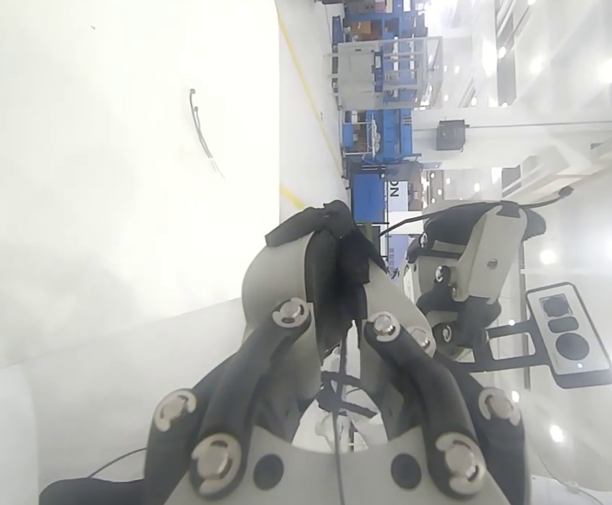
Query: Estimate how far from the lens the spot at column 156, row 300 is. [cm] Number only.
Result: 32
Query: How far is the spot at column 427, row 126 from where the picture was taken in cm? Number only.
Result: 540
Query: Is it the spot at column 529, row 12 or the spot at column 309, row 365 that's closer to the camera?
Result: spot at column 309, row 365
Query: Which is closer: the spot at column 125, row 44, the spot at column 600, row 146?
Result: spot at column 125, row 44
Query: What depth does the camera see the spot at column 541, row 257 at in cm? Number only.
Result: 515
